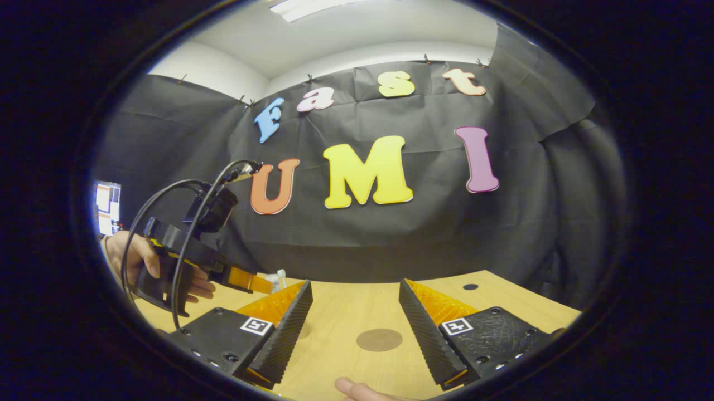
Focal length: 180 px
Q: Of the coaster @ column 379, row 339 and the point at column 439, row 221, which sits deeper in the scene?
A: point at column 439, row 221
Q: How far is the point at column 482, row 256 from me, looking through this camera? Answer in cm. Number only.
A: 54.9
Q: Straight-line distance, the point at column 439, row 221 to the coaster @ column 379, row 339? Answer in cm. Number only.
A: 48.4
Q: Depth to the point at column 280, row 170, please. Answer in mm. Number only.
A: 899
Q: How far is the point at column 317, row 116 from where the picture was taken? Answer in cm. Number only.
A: 89.3
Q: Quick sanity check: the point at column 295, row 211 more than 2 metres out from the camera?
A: no
